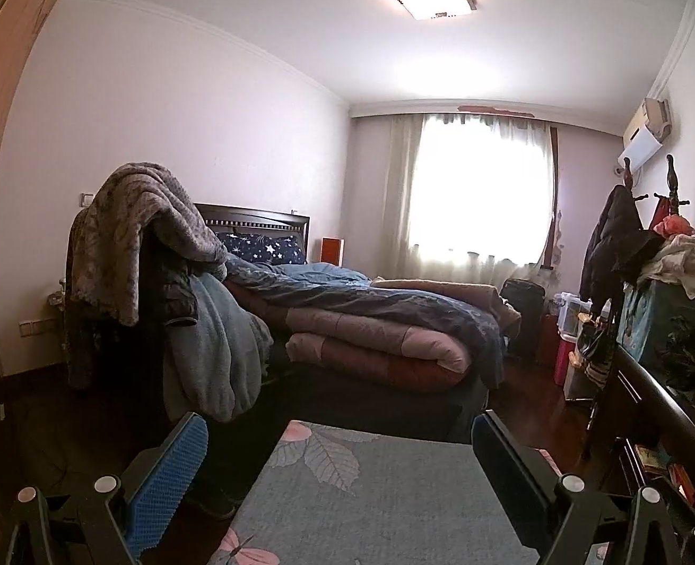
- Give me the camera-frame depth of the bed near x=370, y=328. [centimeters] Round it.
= 90
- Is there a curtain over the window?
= Yes, a sheer pale curtain hangs over the window.
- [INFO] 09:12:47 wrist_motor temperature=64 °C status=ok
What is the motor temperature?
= 64 °C
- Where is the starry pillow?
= The starry pillow is on the bed, against the headboard.
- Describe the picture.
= A bedroom with a bed piled with bedding, a heap of clothes on the left, a bright curtained window, a coat stand on the right, and a grey leaf-patterned surface between two gripper jaws in front.
